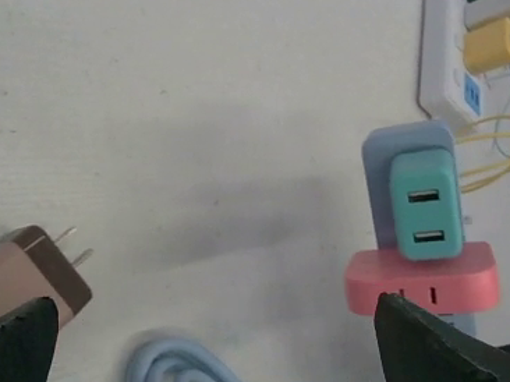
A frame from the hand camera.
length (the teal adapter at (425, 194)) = 4.6 centimetres.
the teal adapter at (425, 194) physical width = 2.6 centimetres.
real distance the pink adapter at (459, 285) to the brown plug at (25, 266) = 17.4 centimetres.
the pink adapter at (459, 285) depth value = 21.9 centimetres.
